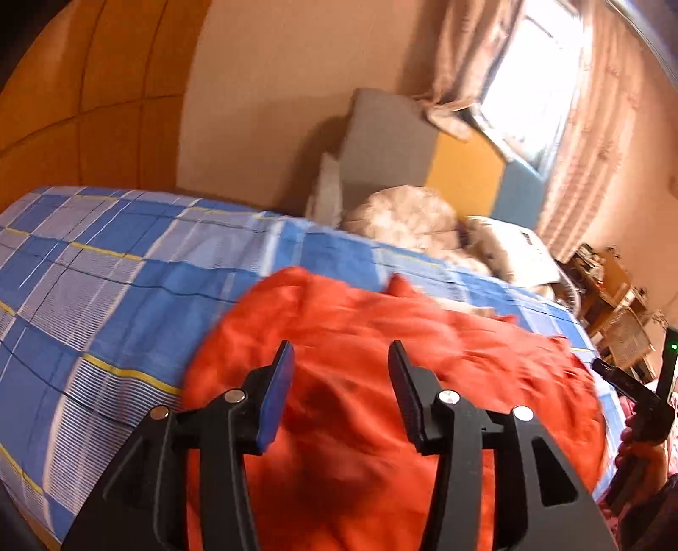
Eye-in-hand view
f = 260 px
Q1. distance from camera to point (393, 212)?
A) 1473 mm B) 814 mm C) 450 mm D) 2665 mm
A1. B)

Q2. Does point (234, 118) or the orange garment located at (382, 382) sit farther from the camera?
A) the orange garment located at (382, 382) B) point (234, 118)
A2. B)

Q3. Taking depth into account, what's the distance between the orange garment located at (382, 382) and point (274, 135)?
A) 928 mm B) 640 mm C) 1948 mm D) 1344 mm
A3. D)

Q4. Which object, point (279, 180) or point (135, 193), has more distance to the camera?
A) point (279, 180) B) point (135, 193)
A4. A)

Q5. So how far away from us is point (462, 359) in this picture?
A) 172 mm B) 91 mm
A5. A)

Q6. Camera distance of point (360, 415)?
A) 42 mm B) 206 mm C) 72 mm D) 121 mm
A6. D)

